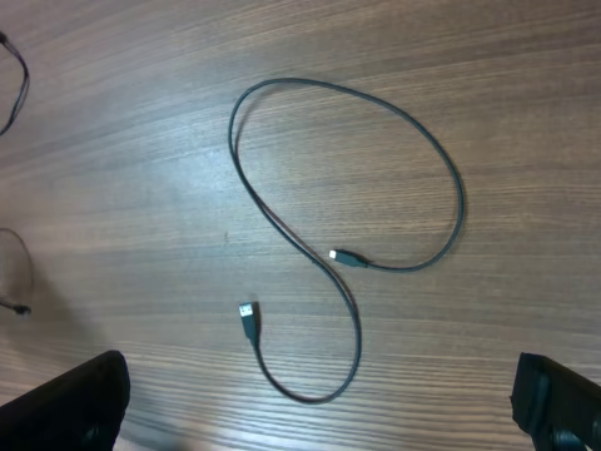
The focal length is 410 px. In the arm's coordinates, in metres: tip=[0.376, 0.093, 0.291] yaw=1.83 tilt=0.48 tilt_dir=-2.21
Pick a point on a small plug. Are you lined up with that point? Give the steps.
Small plug: at (344, 257)
Where the gripper would land: (426, 244)
Error right in the picture ≈ -0.079 m
Error up in the picture ≈ -0.015 m
Picture right, in the arm's axes = (cos(yaw), sin(yaw)) = (cos(1.83), sin(1.83)) = (-0.256, 0.967)
Picture up, in the arm's axes = (-sin(yaw), cos(yaw)) = (-0.967, -0.256)
Move = error right * picture right + error up * picture up = -0.079 * (-0.256, 0.967) + (-0.015) * (-0.967, -0.256) = (0.035, -0.073) m
New position = tip + move = (0.376, 0.093) + (0.035, -0.073) = (0.411, 0.020) m
Length of the move = sqrt(0.035^2 + (-0.073)^2) = 0.081 m
Lined up (within 0.02 m)? 0.081 >= 0.02, so no
